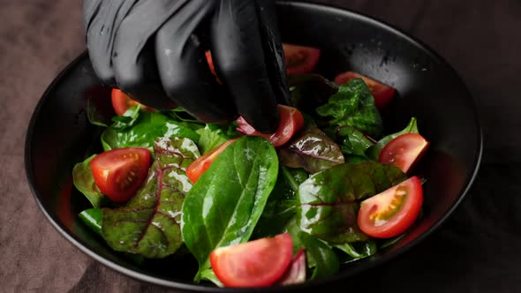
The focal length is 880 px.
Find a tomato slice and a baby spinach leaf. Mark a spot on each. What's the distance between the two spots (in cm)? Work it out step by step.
Tomato slice: pixel (252, 261), depth ≈ 37.3 cm
Baby spinach leaf: pixel (230, 199), depth ≈ 40.2 cm
Difference in the image plane ≈ 2.7 cm
Depth difference = 40.2 − 37.3 = 2.9 cm
Straight-line distance = √(difference in the image plane² + depth difference²) = √(2.7² + 2.9²) = 4.0 cm
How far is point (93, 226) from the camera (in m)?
0.407
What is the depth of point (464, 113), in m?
0.435
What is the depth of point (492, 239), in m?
0.444
